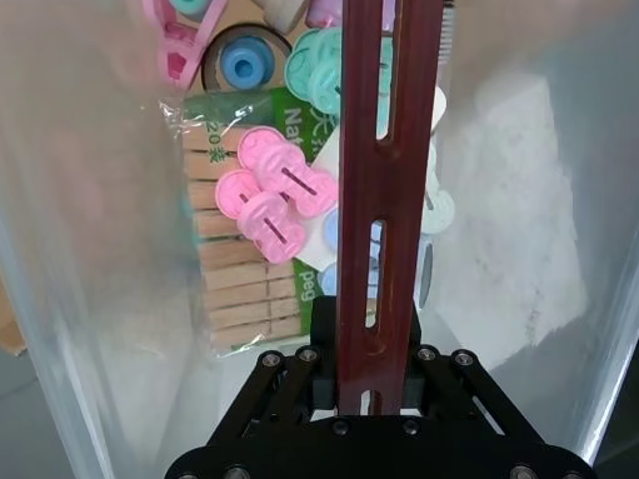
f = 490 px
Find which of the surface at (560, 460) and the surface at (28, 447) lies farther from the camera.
the surface at (28, 447)
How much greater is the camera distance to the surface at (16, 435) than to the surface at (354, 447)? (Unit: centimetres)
94.8 centimetres
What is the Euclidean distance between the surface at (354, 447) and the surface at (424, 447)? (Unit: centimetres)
1.7 centimetres
